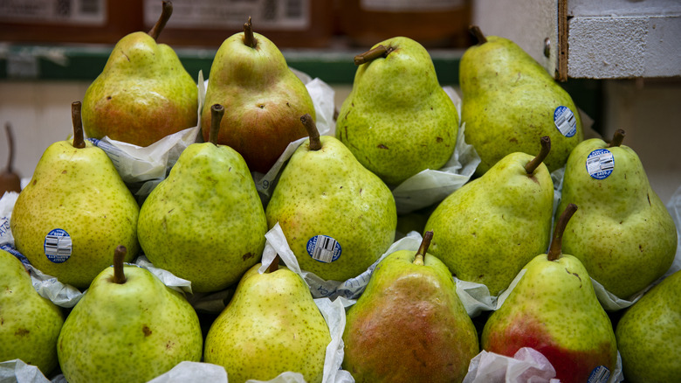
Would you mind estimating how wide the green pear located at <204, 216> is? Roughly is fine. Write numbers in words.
seven centimetres
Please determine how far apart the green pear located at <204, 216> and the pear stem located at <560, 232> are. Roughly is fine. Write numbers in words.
twenty centimetres
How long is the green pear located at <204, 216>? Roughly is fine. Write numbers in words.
ten centimetres
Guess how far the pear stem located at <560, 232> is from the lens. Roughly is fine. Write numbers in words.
forty-nine centimetres
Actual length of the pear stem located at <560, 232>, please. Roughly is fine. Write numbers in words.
three centimetres
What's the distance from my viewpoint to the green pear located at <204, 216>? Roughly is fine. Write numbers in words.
forty-nine centimetres
